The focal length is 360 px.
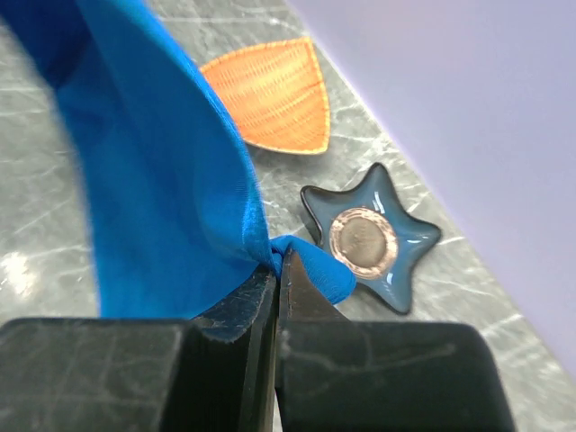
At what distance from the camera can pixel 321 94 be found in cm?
55.5

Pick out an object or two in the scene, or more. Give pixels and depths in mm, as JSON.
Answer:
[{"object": "orange triangular dish", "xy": [270, 94], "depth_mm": 558}, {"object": "dark star-shaped dish", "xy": [371, 238], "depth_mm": 522}]

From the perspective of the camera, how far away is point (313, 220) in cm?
48.9

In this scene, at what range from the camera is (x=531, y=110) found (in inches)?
15.72

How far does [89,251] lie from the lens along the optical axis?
43.0 centimetres

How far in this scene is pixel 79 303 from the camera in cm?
41.0

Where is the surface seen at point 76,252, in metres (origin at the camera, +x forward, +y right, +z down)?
(0.426, -0.265, 0.047)

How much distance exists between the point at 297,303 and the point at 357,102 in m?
0.58

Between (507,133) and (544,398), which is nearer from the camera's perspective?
(507,133)

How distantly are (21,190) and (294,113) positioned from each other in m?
0.38

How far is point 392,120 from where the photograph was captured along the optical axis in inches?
22.85

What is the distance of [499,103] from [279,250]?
411 mm

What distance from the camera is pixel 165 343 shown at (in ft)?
0.11

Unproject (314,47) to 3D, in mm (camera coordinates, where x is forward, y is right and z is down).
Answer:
(628, 35, -298)

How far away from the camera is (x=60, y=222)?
1.417ft

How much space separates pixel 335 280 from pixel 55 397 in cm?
16.1

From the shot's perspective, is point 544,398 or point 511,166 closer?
point 511,166

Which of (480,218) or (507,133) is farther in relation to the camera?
(480,218)
